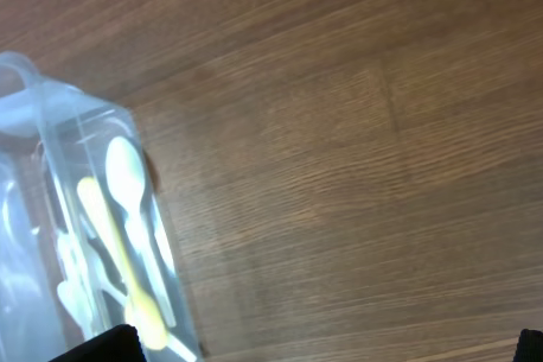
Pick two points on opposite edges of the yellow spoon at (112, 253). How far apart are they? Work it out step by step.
Actual span ≈ 16.2 cm
Edge pixels: (79, 183), (158, 349)
Span in pixels = √((158 − 79)² + (349 − 183)²) = 184 px
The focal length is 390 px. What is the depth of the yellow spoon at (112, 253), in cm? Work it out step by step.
Distance from the camera = focal length × actual span ÷ span in pixels = 390 × 16.2 ÷ 184 = 34.3 cm
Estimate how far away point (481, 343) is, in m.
0.276
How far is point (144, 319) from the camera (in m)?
0.316
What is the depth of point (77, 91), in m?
0.290
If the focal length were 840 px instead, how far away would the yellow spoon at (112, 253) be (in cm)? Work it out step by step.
Distance from the camera = focal length × actual span ÷ span in pixels = 840 × 16.2 ÷ 184 = 74.0 cm
